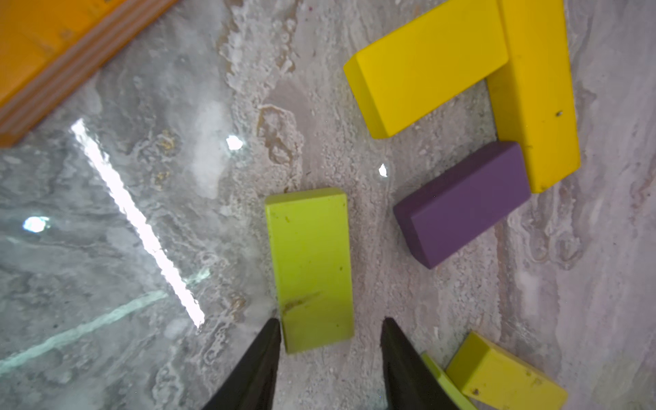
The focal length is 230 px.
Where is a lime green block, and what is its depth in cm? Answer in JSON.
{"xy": [310, 270], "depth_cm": 8.8}
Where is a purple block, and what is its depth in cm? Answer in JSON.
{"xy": [461, 202], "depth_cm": 10.0}
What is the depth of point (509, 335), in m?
0.148
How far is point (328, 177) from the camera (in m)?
0.099
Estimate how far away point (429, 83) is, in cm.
8.7
